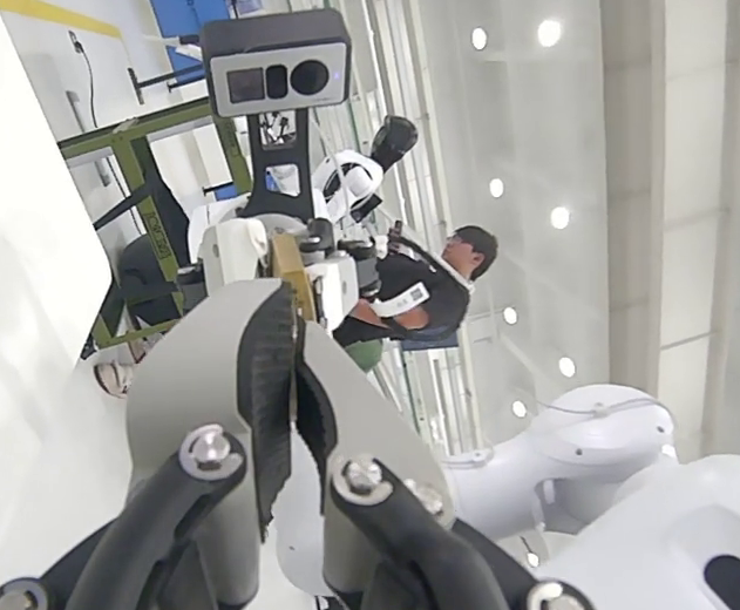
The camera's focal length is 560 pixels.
Of the two, the surface at (639, 371) and the surface at (435, 555), the farther is the surface at (639, 371).
Of the surface at (269, 205) and the surface at (32, 408), the more distant from the viewpoint is the surface at (32, 408).
In terms of distance to the camera, between the surface at (559, 58) and the surface at (289, 68) the larger belongs to the surface at (559, 58).
The estimated depth of the surface at (646, 185) from the camera is 4285 mm.
The surface at (289, 68) and the surface at (559, 58) sit about 4931 mm from each other.
The straight-line distance between the surface at (435, 555) and the surface at (32, 408) is 411 mm.
distance from the surface at (269, 205) to the surface at (646, 185) is roughly 4544 mm
